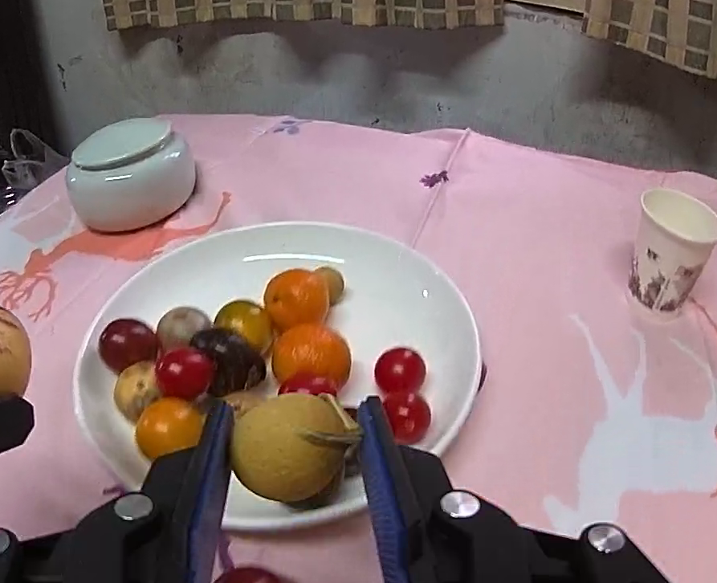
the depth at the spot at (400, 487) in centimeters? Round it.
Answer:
Around 8 cm.
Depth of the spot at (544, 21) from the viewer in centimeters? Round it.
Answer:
Around 80 cm.
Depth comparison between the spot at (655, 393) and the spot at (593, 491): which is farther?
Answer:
The spot at (655, 393).
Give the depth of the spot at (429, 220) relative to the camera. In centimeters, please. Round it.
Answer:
Around 43 cm.
